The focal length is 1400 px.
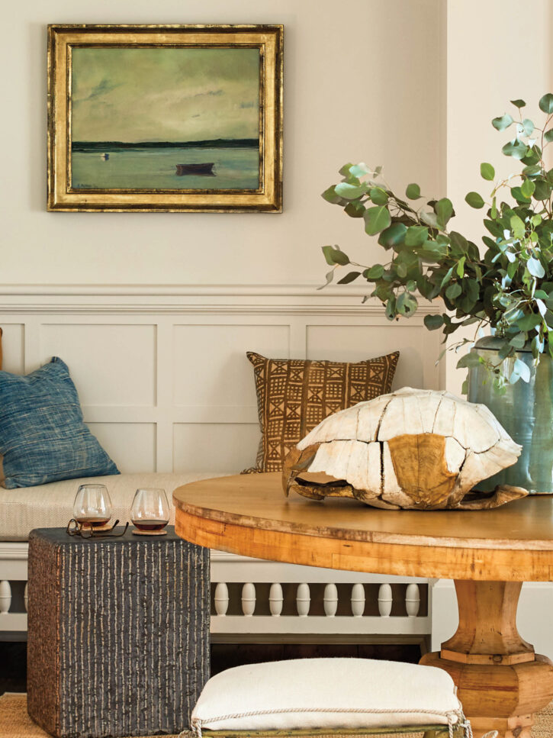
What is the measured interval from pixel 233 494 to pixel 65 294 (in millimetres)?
2125

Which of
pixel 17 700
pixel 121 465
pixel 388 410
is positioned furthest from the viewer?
pixel 121 465

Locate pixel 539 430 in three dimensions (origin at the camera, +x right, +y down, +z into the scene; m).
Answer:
(0.49, 0.11, 2.59)

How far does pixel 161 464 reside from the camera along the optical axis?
15.3 ft

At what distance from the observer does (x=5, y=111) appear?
4570 millimetres

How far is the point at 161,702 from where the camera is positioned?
3.56 m

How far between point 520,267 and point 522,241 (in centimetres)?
5

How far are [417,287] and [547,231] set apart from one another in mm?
257

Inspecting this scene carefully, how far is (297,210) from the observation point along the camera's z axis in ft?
15.0

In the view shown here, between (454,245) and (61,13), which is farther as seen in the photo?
(61,13)

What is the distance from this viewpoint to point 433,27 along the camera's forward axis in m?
4.48

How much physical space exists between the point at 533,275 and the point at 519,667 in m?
0.79

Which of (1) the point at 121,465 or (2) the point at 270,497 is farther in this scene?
(1) the point at 121,465

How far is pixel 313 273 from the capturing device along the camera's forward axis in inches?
181

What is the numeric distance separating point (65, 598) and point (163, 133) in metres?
1.71

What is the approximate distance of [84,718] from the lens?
3.53m

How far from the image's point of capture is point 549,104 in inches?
97.0

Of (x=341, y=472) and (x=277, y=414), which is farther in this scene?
(x=277, y=414)

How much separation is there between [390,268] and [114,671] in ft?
4.79

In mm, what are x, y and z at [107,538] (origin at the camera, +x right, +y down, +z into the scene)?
(-417, 416, 3535)

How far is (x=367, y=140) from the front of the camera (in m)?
4.53

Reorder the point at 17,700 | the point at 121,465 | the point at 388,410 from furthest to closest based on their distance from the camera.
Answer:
the point at 121,465
the point at 17,700
the point at 388,410

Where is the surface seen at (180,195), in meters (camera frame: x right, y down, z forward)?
(-0.31, -0.57, 4.56)
